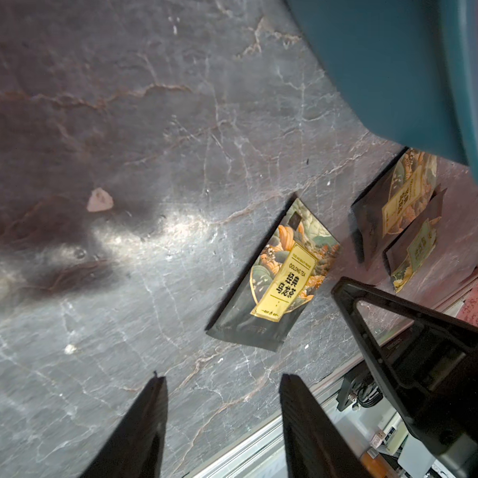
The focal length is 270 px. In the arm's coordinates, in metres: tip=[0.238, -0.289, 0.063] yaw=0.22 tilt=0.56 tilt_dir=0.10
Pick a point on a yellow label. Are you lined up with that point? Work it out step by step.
Yellow label: pixel (289, 281)
Where the gripper would land: (169, 299)
Error right in the image ≈ 0.078 m
Error up in the image ≈ -0.021 m, after correcting for the viewing angle (in raw pixels, the point is above the landing spot)
Image right, in the arm's axes = (cos(yaw), sin(yaw)) = (cos(0.22), sin(0.22)) = (0.976, 0.218)
Image up, in the arm's axes = (-sin(yaw), cos(yaw)) = (-0.218, 0.976)
Move = error right × image right + error up × image up = 0.078 × (0.976, 0.218) + (-0.021) × (-0.218, 0.976) = (0.081, -0.003) m
Goal = tip + move = (0.238, -0.289) + (0.081, -0.003) = (0.319, -0.292) m
Length of the move = √(0.081² + (-0.003)²) = 0.081 m
Lined up (within 0.02 m)? 0.081 ≥ 0.02, so no
